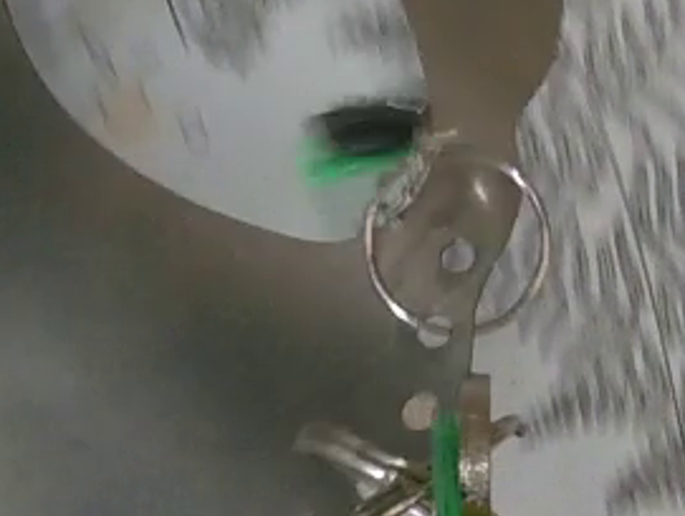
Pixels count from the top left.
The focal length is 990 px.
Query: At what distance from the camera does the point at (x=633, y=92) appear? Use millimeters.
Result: 180mm
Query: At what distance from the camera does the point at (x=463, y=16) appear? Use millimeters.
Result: 183mm
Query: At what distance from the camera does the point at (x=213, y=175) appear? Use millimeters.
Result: 183mm
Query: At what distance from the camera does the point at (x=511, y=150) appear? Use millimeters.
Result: 179mm
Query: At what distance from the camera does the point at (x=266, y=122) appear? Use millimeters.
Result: 184mm
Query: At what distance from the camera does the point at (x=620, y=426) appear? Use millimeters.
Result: 171mm
